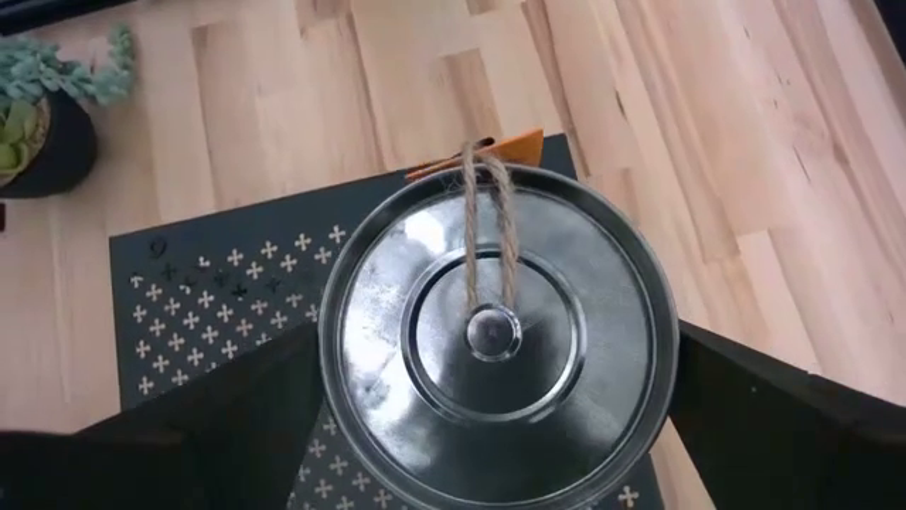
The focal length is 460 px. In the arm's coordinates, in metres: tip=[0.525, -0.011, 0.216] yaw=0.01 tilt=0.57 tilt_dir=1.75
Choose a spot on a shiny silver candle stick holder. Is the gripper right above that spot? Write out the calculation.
Shiny silver candle stick holder: at (494, 333)
Going straight down, the gripper lands at: (494, 335)
Error right in the picture ≈ 0.000 m
Error up in the picture ≈ 0.000 m
Picture right, in the arm's axes = (cos(yaw), sin(yaw)) = (cos(0.01), sin(0.01)) = (1.000, 0.010)
Picture up, in the arm's axes = (-sin(yaw), cos(yaw)) = (-0.010, 1.000)
Move = error right × picture right + error up × picture up = 0.000 × (1.000, 0.010) + 0.000 × (-0.010, 1.000) = (0.000, 0.000) m
New position = tip + move = (0.525, -0.011) + (0.000, 0.000) = (0.525, -0.011) m
Length of the move = √(0.000² + 0.000²) = 0.000 m
Lined up (within 0.02 m)? 0.000 < 0.02, so yes
